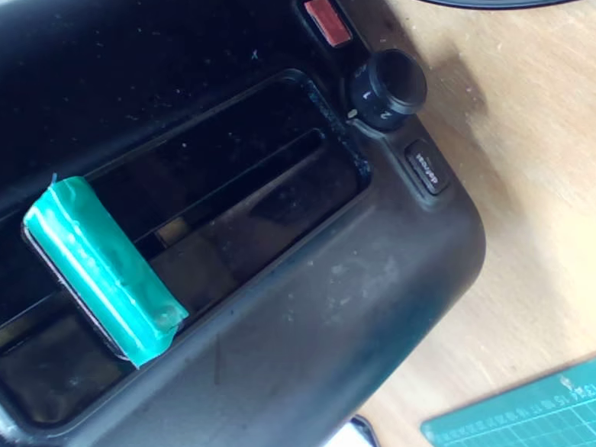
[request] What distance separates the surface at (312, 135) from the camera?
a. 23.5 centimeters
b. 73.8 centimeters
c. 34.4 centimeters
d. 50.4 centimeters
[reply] a.
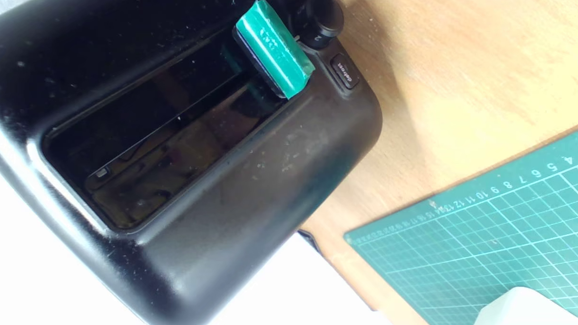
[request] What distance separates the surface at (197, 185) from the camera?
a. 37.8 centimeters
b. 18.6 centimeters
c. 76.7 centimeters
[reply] b.
